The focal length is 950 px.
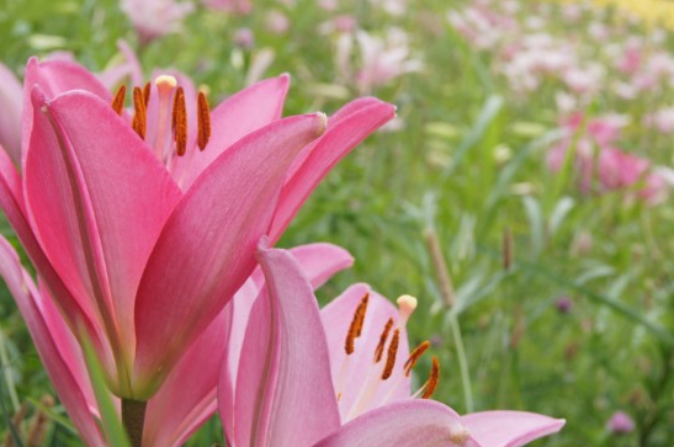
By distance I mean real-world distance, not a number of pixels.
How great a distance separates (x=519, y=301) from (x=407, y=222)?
0.22 m

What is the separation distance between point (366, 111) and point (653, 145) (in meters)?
3.84

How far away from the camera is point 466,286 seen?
1122 millimetres

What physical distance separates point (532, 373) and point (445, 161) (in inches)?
28.5

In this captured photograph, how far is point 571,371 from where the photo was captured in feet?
5.69

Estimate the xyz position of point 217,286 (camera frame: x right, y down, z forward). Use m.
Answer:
(-0.05, 0.02, 0.37)

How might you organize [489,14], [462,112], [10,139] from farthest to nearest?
1. [489,14]
2. [462,112]
3. [10,139]

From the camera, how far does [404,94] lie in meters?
3.04

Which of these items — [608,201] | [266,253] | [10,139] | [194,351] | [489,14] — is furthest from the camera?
[489,14]

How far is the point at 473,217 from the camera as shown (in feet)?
4.90

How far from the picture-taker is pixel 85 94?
1.11 ft

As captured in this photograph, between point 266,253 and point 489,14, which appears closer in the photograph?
point 266,253

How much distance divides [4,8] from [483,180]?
33.5 inches

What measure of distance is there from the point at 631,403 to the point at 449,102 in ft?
8.32

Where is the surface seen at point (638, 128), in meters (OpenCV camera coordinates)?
(1.20, -0.38, 3.77)

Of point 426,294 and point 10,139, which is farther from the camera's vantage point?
point 426,294

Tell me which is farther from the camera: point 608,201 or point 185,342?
point 608,201

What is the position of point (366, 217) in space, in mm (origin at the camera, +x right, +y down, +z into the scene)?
(43, -9, 1395)

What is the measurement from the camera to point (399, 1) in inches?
163

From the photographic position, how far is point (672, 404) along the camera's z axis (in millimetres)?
1386

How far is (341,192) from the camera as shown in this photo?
1.60 m

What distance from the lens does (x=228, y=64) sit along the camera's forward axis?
2.17 metres

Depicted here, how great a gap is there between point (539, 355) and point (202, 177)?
130 cm
